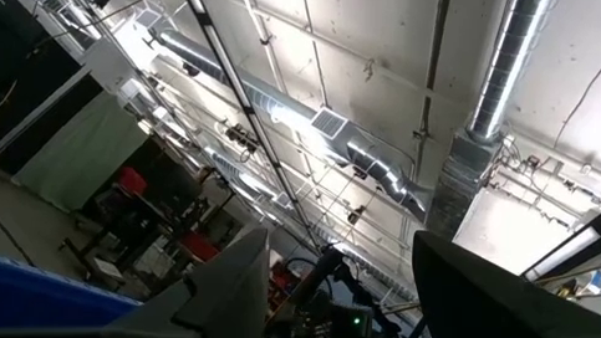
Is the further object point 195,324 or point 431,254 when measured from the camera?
point 431,254

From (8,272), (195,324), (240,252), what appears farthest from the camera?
(8,272)

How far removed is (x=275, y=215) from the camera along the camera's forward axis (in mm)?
5383

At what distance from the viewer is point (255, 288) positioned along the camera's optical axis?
0.084m

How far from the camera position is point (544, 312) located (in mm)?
61

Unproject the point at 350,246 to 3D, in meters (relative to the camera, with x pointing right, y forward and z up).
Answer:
(0.666, 5.364, -1.041)

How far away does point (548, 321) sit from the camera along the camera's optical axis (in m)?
0.059

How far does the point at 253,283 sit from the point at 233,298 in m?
0.013

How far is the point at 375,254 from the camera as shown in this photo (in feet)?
17.335

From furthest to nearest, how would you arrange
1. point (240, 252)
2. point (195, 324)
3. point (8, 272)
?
1. point (8, 272)
2. point (240, 252)
3. point (195, 324)

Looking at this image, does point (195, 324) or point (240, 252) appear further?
point (240, 252)

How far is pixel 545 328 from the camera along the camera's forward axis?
5.7 cm

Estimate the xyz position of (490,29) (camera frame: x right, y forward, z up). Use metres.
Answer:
(1.043, 2.192, 0.766)

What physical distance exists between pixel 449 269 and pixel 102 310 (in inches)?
17.76

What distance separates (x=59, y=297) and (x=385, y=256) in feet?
16.861

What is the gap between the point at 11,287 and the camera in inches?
13.83

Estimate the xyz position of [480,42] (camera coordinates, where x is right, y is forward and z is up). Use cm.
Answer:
(103.6, 230.1, 72.5)

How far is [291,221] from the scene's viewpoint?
5.388 m

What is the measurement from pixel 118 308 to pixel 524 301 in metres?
0.476

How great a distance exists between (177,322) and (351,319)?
2.001 ft

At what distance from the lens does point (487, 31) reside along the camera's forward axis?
221.6cm

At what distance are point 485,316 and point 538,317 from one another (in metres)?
0.010
